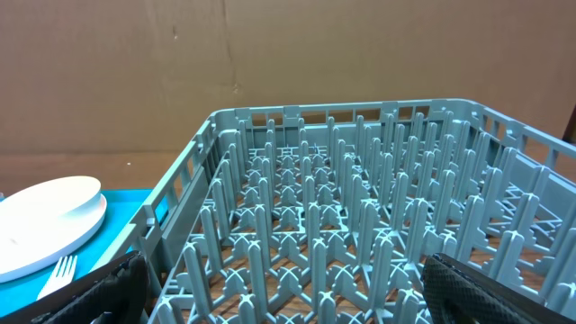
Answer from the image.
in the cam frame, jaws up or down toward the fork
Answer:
That's a move down.
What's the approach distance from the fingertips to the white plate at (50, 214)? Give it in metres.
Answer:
Estimated 0.229 m.
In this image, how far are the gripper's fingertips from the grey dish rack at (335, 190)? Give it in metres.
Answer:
That's about 0.354 m.
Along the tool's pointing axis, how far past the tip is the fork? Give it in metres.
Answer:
The fork: 0.162 m.
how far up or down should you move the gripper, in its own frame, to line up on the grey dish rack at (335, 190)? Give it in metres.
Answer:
It's 0.153 m down in the gripper's frame.
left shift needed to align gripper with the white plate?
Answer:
Yep
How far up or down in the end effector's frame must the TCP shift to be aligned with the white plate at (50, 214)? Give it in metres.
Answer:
The gripper should go 0.143 m down.
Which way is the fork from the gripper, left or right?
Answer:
Left, judging by the image.
